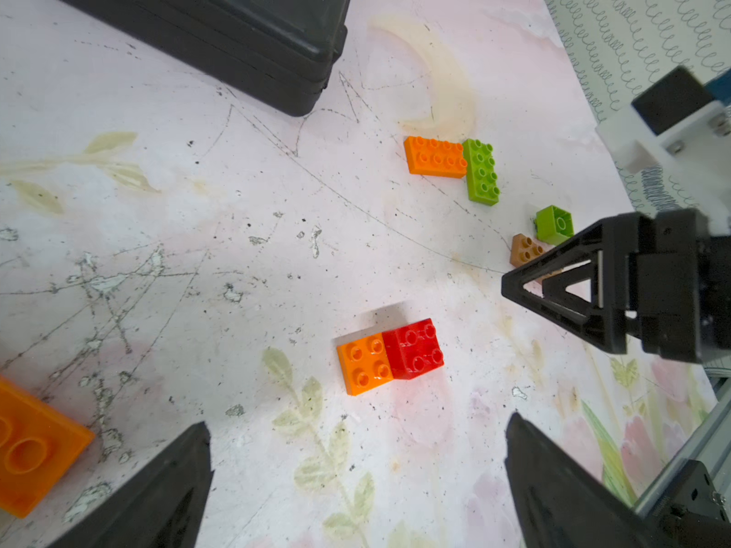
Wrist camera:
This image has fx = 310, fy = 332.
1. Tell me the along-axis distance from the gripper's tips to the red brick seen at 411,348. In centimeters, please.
Around 9.8 cm forward.
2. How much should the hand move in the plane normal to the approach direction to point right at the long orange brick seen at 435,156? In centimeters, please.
Move the gripper 7.0 cm to the right and 4.4 cm up.
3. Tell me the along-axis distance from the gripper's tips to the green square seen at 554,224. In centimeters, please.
Around 24.5 cm forward.
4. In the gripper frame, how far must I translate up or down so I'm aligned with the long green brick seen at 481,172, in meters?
The gripper's vertical error to the long green brick seen at 481,172, expressed in its own frame, is 0.027 m up.
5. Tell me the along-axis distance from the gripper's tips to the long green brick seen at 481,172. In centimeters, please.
Around 25.8 cm forward.
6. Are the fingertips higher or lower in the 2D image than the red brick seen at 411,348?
The fingertips are lower in the 2D image.
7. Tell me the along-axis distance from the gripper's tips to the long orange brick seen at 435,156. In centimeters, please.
Around 23.7 cm forward.
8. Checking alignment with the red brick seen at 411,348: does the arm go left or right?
Right, I think.
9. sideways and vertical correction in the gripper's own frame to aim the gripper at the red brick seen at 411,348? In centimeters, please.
The sideways and vertical offset from the gripper's axis to the red brick seen at 411,348 is 3.5 cm to the right and 5.1 cm down.
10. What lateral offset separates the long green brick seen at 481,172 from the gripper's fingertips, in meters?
0.124 m to the right.
